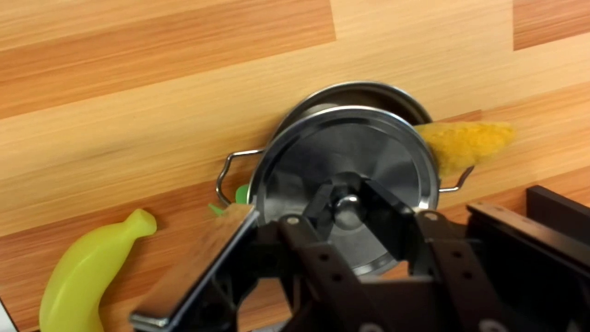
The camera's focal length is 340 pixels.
Find the distance between the spot at (332, 195) and the camera.
A: 162 mm B: 69 mm C: 105 mm D: 45 mm
Answer:
A
Work out how far the spot at (267, 37) is from the camera's viewpoint.
A: 105 mm B: 334 mm C: 59 mm D: 188 mm
Answer:
D
Camera-to-spot at (552, 201) range?
A: 215 mm B: 99 mm C: 470 mm
Answer:
A
